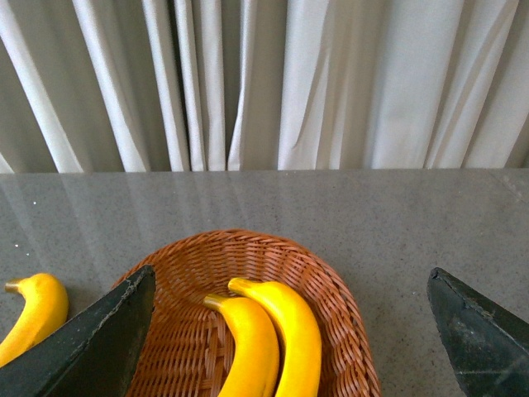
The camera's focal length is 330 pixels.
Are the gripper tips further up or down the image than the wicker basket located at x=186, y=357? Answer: up
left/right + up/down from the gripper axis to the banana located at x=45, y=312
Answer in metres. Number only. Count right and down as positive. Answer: [-0.234, 0.195]
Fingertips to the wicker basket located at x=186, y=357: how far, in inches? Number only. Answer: 10.4
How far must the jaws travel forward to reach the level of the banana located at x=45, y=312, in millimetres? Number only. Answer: 157
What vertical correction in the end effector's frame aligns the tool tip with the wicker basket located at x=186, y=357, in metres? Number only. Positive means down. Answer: 0.219
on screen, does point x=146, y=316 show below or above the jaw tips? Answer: below
